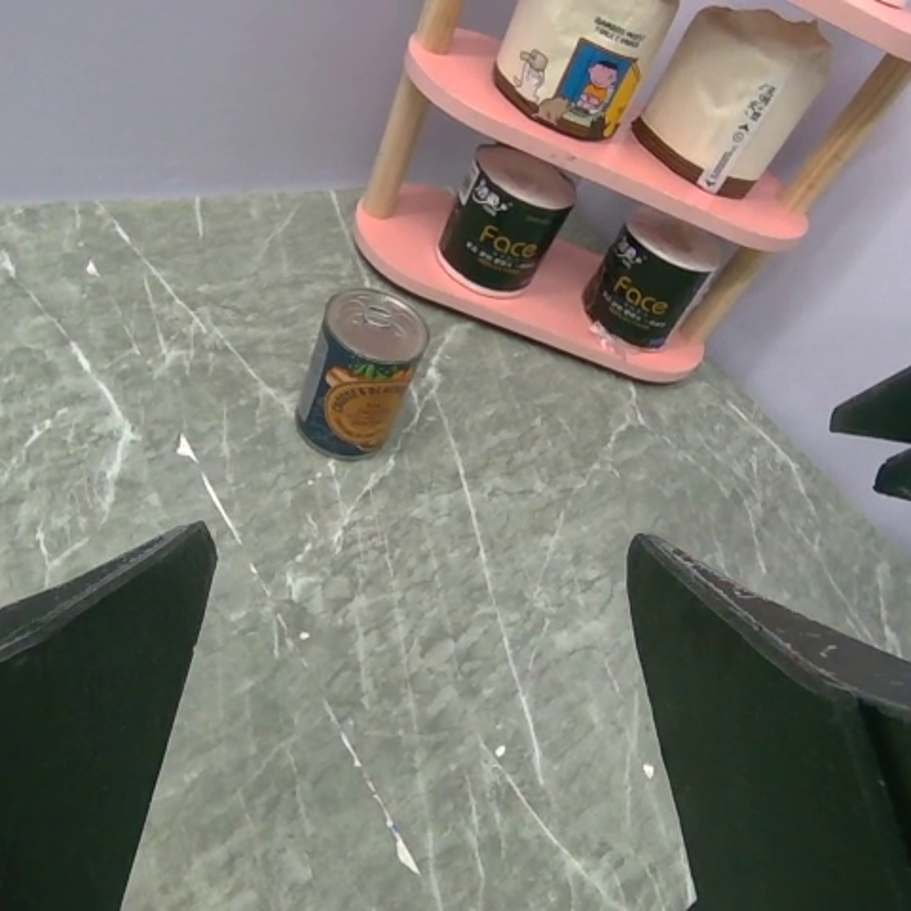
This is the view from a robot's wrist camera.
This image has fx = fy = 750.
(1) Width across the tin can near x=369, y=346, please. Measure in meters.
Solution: 0.067
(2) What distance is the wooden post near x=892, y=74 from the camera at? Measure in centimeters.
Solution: 58.1
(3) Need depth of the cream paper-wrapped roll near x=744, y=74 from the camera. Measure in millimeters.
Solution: 576
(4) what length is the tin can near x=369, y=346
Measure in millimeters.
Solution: 122
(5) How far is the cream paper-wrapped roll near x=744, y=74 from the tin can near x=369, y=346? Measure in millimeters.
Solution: 373
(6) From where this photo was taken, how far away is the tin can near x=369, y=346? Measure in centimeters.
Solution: 49.4
